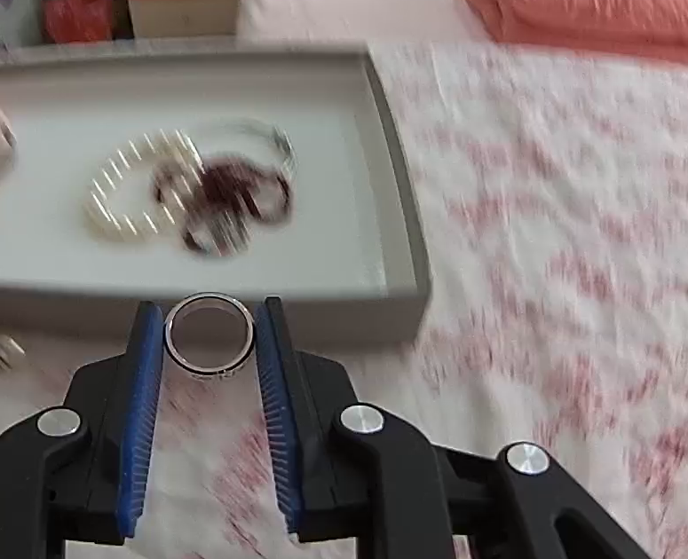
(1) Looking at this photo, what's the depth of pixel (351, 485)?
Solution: Pixel (351, 485) appears at a camera distance of 7.6 centimeters.
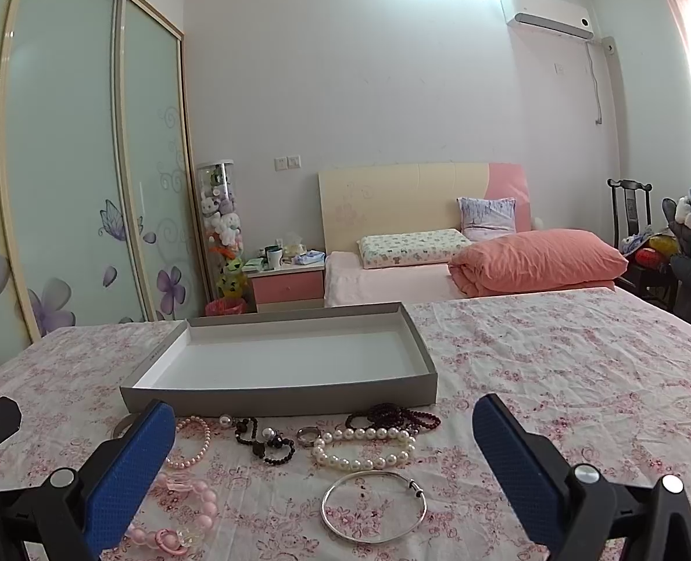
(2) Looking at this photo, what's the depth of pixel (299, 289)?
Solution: Pixel (299, 289) appears at a camera distance of 214.9 centimeters.
